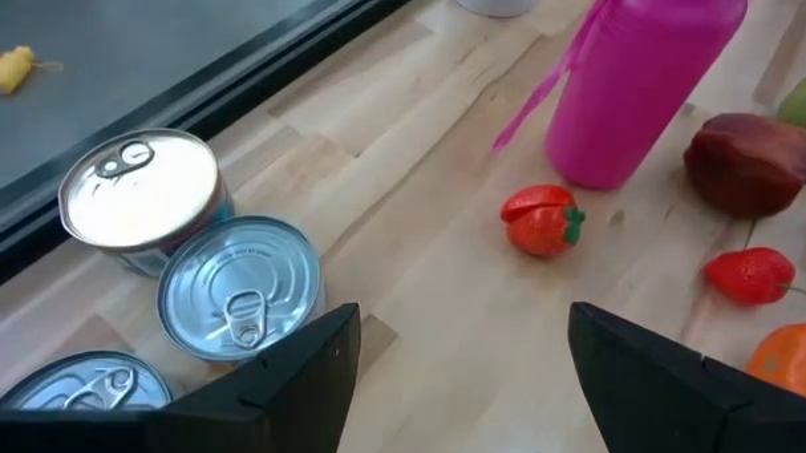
Operator: how far ahead along the gripper direction is the orange pepper-like fruit located at 801,358
a: 49 millimeters
b: 86 millimeters
Robot: b
Operator: right of the claw: the orange pepper-like fruit located at 801,358?
a: No
b: Yes
Robot: b
Operator: What is the lateral distance, with direction, from the gripper tips to the bottle located at 647,45?
a: right 101 millimeters
b: left 101 millimeters
Robot: a
Operator: In the approach direction, what's the distance between the fingertips and the bottle located at 647,45?
a: 261 millimeters
b: 143 millimeters
Robot: b
Operator: How far is the bottle located at 647,45 from the tool's pointing line, up or down, in the wrist camera image?
a: down 76 millimeters
b: up 76 millimeters
Robot: b
